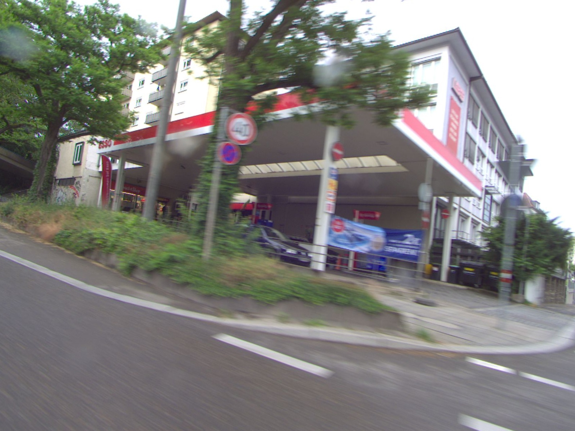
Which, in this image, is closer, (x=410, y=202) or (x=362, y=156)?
(x=362, y=156)

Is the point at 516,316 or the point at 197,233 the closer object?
the point at 197,233

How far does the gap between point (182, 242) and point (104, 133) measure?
462 inches

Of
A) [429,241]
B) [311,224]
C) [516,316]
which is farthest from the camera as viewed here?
[311,224]

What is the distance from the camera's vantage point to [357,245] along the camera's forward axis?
38.0 feet

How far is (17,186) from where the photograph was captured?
1645 inches

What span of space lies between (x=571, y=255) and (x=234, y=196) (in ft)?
65.3

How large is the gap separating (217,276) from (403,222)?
69.0ft

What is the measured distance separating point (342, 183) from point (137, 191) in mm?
21159

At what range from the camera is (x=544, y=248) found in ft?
57.9

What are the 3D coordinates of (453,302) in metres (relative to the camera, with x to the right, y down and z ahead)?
(5.37, 2.72, 11.38)

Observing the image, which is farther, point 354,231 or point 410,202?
point 410,202

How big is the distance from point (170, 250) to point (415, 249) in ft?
24.8

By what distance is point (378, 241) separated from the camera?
1140cm

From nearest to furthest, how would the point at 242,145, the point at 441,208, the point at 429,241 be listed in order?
the point at 242,145
the point at 429,241
the point at 441,208

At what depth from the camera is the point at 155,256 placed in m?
7.02

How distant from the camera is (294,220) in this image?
103 feet

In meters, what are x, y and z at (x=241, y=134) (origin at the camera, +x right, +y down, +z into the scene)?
(-0.91, -1.53, 7.04)

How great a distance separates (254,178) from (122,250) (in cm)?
1880

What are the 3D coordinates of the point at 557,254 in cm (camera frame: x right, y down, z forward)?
(1351, 189, 1762)

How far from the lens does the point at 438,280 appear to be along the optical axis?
21.9 meters

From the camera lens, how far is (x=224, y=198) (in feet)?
25.6

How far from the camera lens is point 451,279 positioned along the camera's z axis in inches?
844
